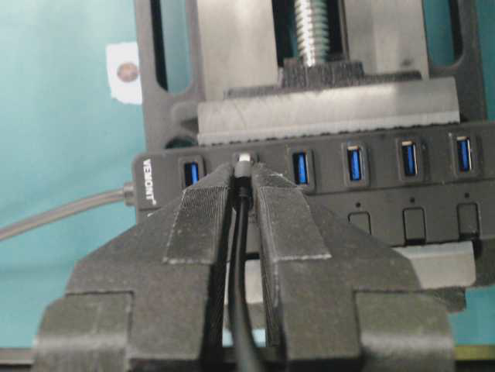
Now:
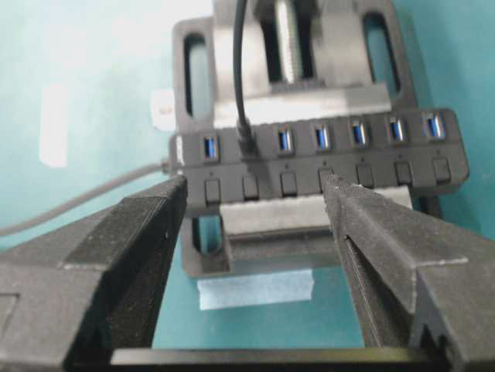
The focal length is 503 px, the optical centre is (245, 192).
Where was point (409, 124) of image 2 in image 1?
[483, 144]
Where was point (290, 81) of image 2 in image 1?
[309, 60]
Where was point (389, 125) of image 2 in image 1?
[455, 144]
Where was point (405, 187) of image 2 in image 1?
[469, 243]
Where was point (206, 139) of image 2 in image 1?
[186, 165]
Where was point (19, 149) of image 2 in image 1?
out of view
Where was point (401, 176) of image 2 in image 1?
[465, 225]
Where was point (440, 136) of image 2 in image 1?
out of view
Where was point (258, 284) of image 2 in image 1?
hidden
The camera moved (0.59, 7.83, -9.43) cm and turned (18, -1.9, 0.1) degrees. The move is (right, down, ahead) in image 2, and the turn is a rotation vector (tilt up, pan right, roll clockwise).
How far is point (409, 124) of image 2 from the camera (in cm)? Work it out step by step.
Same point in image 1: (483, 144)
Lens distortion: small
Without the rotation = (483, 144) rotated by (-18, 1.9, -0.1) degrees = (509, 304)
Shift in y = 304 − 124 = 180 px
Pixels from centre = 304 − 192 = 112 px
Depth = (focal length × move down − pixels from centre × move ahead) / shift = (503 × 7.83 − 112 × (-9.43)) / 180 = (3938.49 − (-1056.16)) / 180 = 4994.65 / 180 = 27.7 cm
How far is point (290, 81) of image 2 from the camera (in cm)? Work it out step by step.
Same point in image 1: (309, 60)
Lens distortion: small
Without the rotation = (309, 60) rotated by (-18, 1.9, -0.1) degrees = (324, 221)
Shift in y = 221 − 81 = 140 px
Pixels from centre = 221 − 192 = 29 px
Depth = (focal length × move down − pixels from centre × move ahead) / shift = (503 × 7.83 − 29 × (-9.43)) / 140 = (3938.49 − (-273.47)) / 140 = 4211.96 / 140 = 30.1 cm
